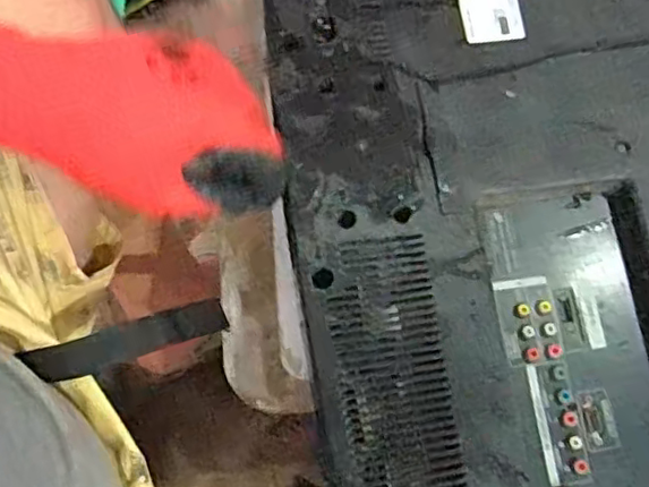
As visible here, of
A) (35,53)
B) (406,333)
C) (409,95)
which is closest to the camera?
(35,53)

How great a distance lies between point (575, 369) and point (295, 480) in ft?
1.297

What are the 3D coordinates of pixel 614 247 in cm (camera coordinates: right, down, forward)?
(18.8, 0.3, 43.6)

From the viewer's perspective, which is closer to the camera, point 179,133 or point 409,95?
point 179,133

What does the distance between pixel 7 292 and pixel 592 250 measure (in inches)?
14.51

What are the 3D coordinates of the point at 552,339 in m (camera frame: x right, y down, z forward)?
(0.142, 0.060, 0.418)

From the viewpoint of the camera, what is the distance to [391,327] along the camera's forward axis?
1.321 ft

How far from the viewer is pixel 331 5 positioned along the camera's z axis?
460mm

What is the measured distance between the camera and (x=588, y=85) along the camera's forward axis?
0.454 meters

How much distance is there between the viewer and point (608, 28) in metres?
0.464

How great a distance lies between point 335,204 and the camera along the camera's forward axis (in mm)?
415

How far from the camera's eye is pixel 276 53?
0.439 m

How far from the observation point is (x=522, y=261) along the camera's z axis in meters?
0.435

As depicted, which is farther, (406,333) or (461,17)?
(461,17)

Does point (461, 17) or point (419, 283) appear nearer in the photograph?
point (419, 283)

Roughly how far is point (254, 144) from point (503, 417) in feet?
0.696

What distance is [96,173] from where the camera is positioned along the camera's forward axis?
33.7 cm

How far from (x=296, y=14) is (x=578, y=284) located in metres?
0.256

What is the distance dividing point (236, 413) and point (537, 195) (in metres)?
0.431

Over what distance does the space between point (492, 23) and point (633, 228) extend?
16.6 cm

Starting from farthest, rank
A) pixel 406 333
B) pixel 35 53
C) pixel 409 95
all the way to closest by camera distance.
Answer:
pixel 409 95 > pixel 406 333 > pixel 35 53

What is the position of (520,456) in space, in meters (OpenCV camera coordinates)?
(0.113, 0.124, 0.385)

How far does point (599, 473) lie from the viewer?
395 mm
